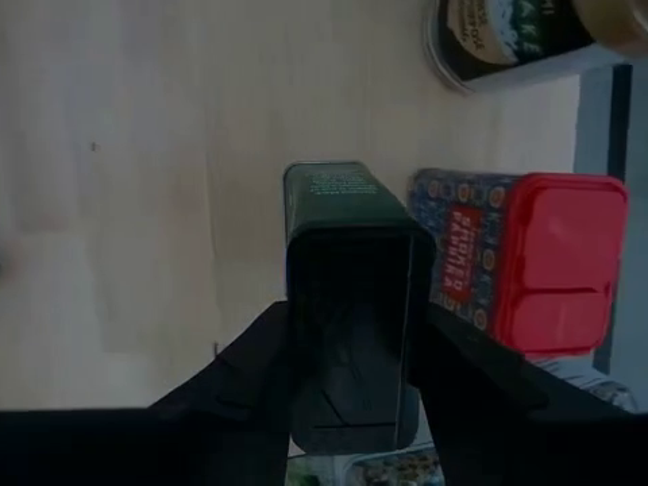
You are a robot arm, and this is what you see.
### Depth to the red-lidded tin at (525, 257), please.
about 14.7 centimetres

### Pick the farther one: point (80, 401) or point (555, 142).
point (80, 401)

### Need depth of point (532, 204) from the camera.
about 14.4 centimetres

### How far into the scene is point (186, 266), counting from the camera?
about 34.0 centimetres

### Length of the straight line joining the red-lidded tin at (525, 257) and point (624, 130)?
about 150.5 centimetres

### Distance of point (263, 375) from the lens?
about 6.7 centimetres

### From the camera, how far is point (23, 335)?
about 31.7 centimetres

